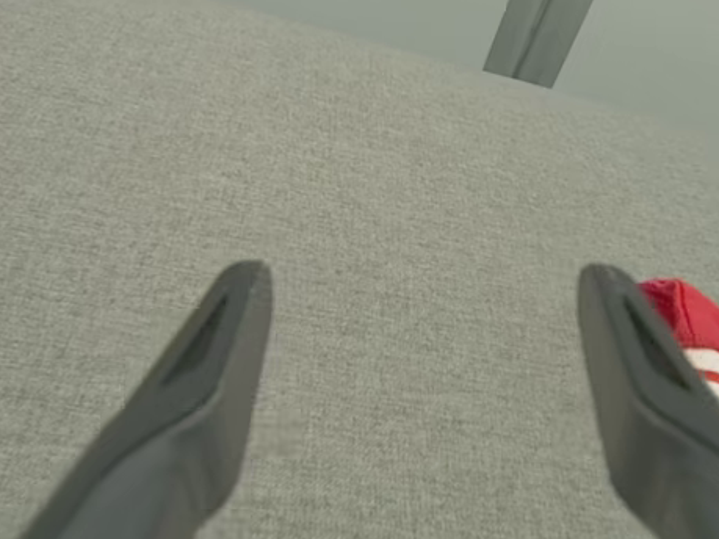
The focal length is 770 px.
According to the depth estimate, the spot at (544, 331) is 25.4 cm from the camera.
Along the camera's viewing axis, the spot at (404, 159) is 31.4 cm out.
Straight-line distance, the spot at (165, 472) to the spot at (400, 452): 13.6 cm.
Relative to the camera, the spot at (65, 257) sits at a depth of 22.6 cm.
